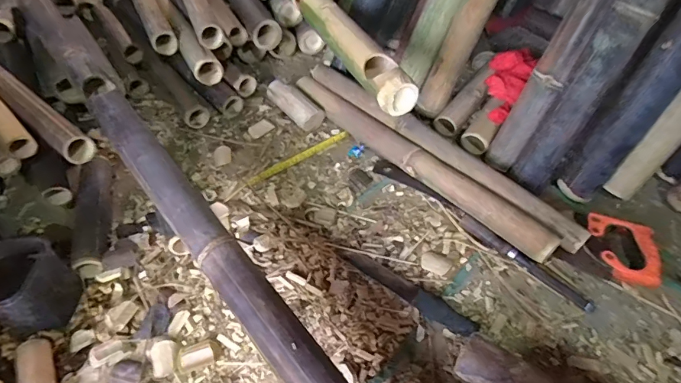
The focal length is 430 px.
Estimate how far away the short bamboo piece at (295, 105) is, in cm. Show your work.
Edges: (270, 82), (319, 126)
Physical size ≈ 15.3 cm
Apparent size = √((319 - 270)² + (126 - 82)²) = 66 px
Depth = focal length · physical size / apparent size = 430 · 15.3 / 66 = 99.7 cm
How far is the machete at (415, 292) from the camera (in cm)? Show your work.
Edges: (345, 250), (471, 334)
Physical size ≈ 24.7 cm
Apparent size = √((471 - 345)² + (334 - 250)²) = 151 px
Depth = focal length · physical size / apparent size = 430 · 24.7 / 151 = 70.3 cm
